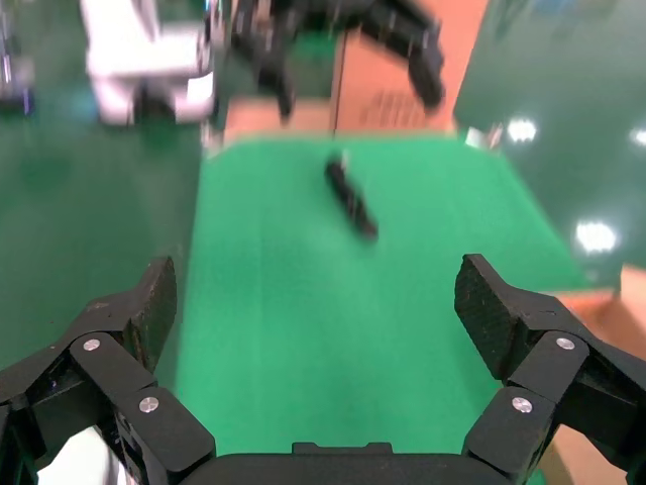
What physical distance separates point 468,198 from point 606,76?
2.229ft

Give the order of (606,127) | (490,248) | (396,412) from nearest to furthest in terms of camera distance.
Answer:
(396,412) → (490,248) → (606,127)

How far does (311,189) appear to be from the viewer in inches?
28.16

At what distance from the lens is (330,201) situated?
27.59 inches

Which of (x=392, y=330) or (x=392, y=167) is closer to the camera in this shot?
(x=392, y=330)

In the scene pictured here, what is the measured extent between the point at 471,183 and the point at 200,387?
53.9cm

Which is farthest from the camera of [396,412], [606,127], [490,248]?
[606,127]

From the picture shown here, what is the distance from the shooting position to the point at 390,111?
0.87 m

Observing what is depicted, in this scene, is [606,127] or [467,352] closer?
[467,352]

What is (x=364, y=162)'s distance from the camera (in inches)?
30.30

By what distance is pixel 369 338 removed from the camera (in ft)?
1.77

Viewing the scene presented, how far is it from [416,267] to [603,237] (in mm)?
346

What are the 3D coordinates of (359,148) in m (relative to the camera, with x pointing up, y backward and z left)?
(0.169, -0.797, -0.065)

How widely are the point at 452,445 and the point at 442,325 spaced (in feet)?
0.47

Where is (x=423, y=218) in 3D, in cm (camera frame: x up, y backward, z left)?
(3.6, -69.0, -15.3)

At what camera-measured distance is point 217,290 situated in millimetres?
569

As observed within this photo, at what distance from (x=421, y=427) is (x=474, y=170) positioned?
468mm

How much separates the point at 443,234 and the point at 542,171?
31.4 centimetres

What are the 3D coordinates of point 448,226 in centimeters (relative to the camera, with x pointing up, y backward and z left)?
(2.3, -68.2, -18.9)

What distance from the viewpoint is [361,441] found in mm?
459

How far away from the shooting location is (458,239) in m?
0.66

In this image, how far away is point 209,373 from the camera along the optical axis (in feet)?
1.61
